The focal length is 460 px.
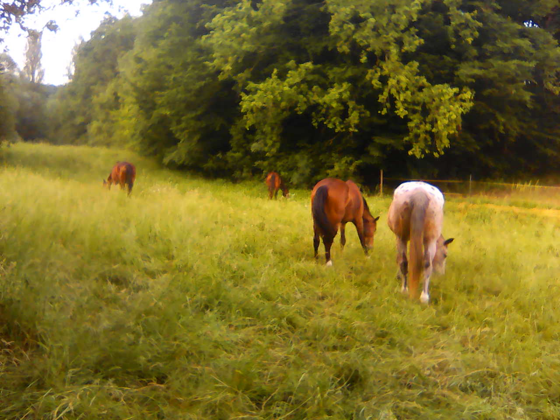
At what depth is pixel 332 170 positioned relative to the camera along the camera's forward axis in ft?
53.8

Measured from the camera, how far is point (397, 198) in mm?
5688

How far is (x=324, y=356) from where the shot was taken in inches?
154

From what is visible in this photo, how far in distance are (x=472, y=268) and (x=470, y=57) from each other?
463 inches

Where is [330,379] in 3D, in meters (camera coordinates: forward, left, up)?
(3.51, -0.39, -1.30)

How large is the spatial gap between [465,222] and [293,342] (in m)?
7.68

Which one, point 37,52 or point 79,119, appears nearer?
point 37,52

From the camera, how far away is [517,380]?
12.4 feet

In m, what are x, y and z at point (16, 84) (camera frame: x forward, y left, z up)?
(10.76, 6.18, 2.95)

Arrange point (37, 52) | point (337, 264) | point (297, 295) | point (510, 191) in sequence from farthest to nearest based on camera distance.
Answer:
point (510, 191)
point (37, 52)
point (337, 264)
point (297, 295)

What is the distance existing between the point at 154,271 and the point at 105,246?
82 cm

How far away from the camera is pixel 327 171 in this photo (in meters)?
16.7

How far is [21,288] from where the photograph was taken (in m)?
4.24

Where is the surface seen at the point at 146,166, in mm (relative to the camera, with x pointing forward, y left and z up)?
(22328, 6482, 2097)

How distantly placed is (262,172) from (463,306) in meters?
15.1

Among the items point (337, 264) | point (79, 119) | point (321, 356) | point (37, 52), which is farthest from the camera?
point (79, 119)

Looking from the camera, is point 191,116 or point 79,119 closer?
point 191,116

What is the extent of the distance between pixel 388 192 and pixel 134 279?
13.1 meters

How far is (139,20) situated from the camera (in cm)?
2252

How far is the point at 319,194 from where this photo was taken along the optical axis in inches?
246

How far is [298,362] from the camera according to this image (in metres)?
3.79

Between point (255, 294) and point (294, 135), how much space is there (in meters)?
13.9

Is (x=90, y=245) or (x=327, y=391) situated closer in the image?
(x=327, y=391)
